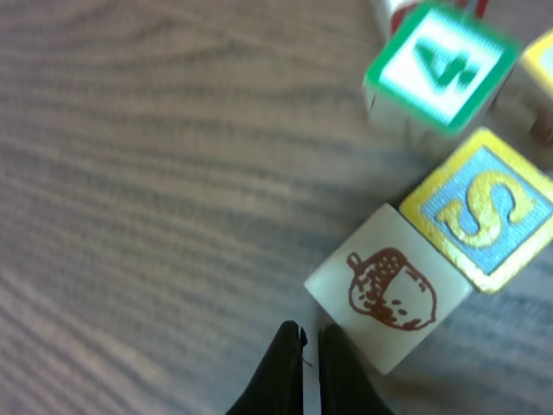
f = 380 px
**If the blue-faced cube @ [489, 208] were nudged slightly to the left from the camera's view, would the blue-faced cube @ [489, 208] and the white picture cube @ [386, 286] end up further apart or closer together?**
Closer together

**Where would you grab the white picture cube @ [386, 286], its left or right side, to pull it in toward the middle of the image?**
Left

